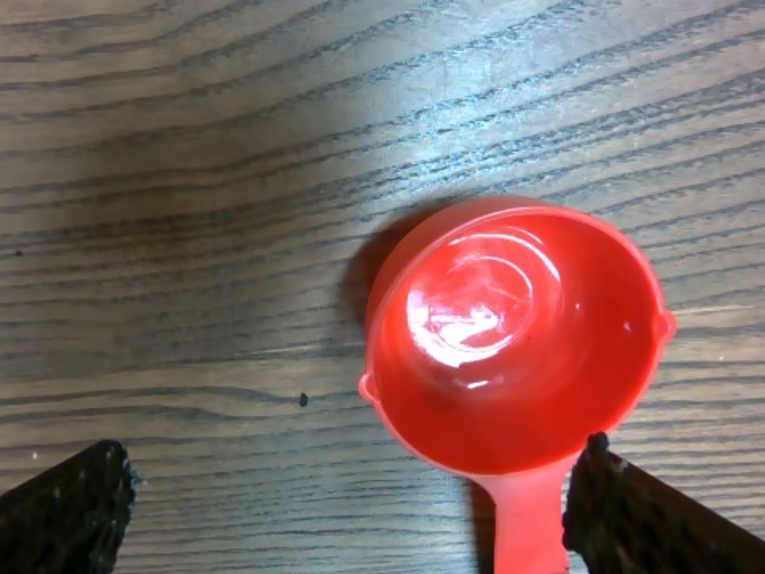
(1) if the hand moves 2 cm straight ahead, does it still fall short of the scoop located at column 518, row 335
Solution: Yes.
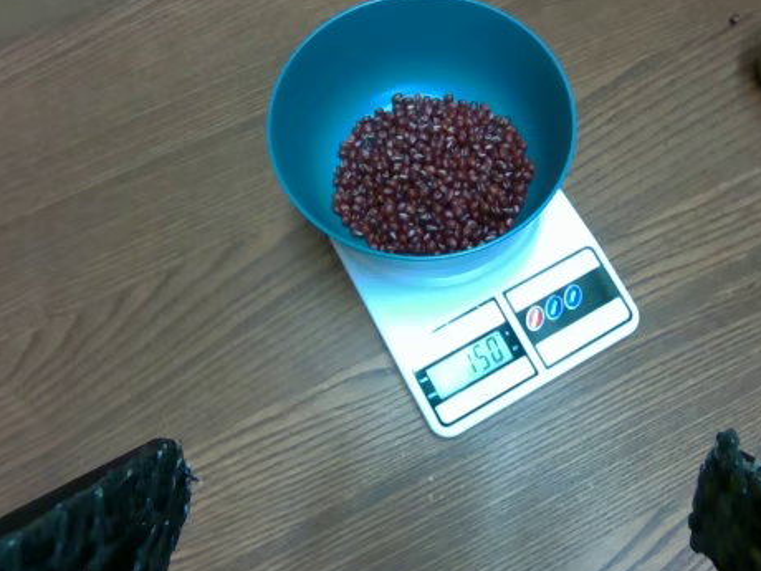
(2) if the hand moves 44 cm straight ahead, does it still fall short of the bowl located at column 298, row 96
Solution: No.
